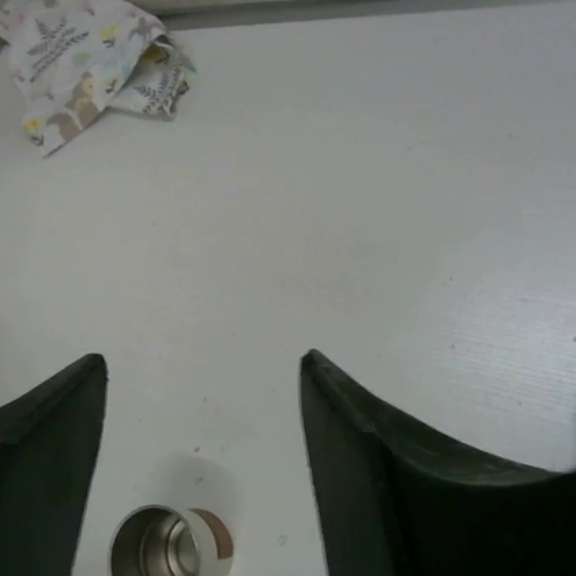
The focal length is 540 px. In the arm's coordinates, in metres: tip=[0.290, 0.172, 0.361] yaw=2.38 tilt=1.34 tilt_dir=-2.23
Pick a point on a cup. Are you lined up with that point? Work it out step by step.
Cup: pixel (170, 557)
Going straight down, the gripper lands at: (385, 482)
Error right in the picture ≈ -0.179 m
Error up in the picture ≈ -0.053 m
Picture right, in the arm's axes = (cos(yaw), sin(yaw)) = (cos(2.38), sin(2.38)) = (-0.724, 0.690)
Picture up, in the arm's axes = (-sin(yaw), cos(yaw)) = (-0.690, -0.724)
Move = error right × picture right + error up × picture up = -0.179 × (-0.724, 0.690) + (-0.053) × (-0.690, -0.724) = (0.166, -0.085) m
New position = tip + move = (0.290, 0.172) + (0.166, -0.085) = (0.456, 0.087) m
Distance to move = √(0.166² + (-0.085)²) = 0.186 m
Lined up (within 0.02 m)? 0.186 ≥ 0.02, so no
